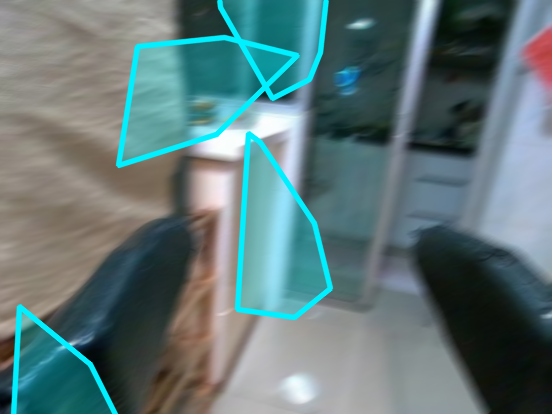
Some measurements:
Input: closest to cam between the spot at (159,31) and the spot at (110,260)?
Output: The spot at (110,260)
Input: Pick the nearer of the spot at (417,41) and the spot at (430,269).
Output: The spot at (430,269)
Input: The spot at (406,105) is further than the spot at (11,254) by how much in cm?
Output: Approximately 93.8 centimeters
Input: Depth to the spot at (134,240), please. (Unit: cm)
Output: Approximately 7.7 centimeters
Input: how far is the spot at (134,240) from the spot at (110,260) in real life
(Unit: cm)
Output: Approximately 0.9 centimeters
